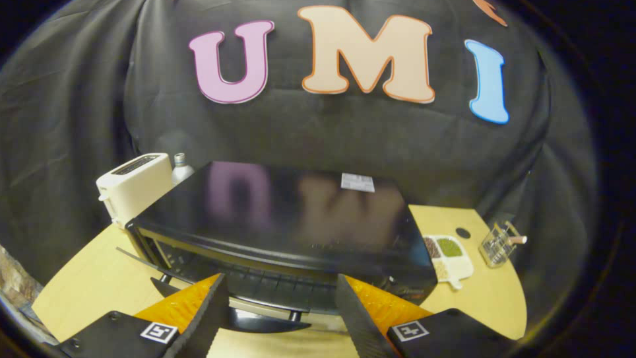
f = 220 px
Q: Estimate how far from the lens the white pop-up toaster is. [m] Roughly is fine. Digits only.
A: 0.37
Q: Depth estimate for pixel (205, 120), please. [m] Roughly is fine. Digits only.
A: 0.61
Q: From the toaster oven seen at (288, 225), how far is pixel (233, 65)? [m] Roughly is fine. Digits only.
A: 0.58
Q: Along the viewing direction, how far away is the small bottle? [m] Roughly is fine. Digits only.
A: 0.40
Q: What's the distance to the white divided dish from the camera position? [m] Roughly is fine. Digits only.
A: 0.38
